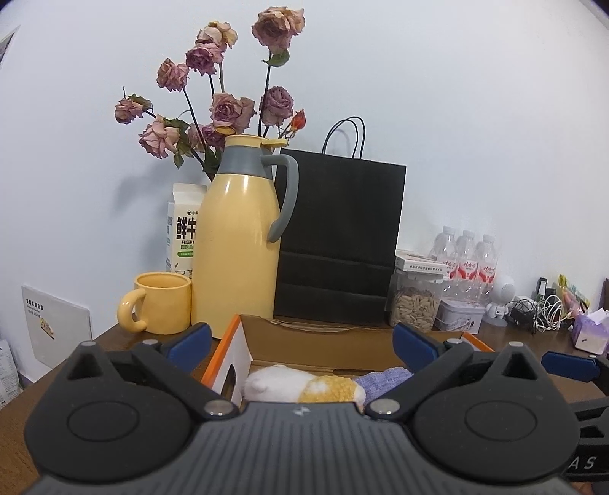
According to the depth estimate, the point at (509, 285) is twenty-three inches from the camera.
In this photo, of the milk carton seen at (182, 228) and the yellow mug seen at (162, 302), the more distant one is the milk carton.
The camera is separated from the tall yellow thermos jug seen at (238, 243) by fifteen inches.
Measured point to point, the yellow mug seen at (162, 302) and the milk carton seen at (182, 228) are six inches apart.
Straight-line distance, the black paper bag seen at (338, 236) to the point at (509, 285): nineteen inches.
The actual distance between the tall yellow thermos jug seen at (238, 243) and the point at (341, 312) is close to ten inches.
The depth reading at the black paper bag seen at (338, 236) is twenty-one inches.
